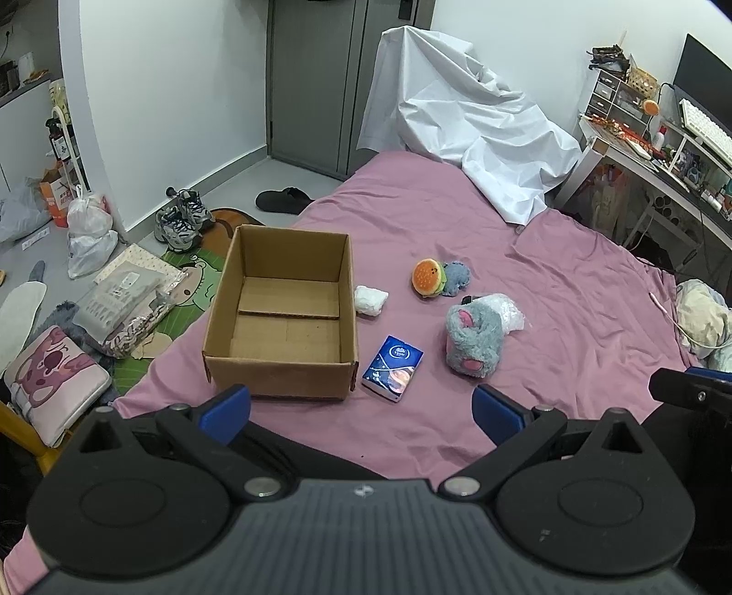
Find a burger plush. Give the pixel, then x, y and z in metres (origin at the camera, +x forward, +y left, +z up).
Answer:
[429,276], at (0.483, -0.096, 0.042)

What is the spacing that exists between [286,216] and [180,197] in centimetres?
44.7

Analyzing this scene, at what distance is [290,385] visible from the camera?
1.108ft

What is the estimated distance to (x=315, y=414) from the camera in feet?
1.20

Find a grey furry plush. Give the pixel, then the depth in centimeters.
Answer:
(474, 341), 38.3 centimeters

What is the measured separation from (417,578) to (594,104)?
116.0 centimetres

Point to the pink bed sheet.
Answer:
(572, 298)

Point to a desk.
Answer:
(619,143)

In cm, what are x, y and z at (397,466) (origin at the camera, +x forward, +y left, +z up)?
(33.0, -3.7, -16.9)

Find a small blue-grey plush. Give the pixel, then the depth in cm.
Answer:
(458, 277), 50.2 cm

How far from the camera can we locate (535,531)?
0.142 feet

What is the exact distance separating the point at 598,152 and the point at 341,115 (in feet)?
3.57

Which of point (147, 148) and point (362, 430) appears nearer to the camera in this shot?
point (362, 430)

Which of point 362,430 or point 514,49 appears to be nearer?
point 362,430

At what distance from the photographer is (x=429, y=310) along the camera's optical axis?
1.577 ft

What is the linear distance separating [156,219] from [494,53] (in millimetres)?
1373

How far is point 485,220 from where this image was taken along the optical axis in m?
0.65

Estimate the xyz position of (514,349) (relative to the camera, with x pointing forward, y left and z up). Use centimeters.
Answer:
(43.8, -21.0, -6.1)

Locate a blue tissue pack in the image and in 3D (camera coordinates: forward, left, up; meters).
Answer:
(392, 367), at (0.397, -0.035, -0.073)

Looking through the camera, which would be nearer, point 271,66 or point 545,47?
point 545,47

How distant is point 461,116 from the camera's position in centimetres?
83.7

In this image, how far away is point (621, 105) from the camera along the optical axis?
0.67 metres

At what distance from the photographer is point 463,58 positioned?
2.571ft
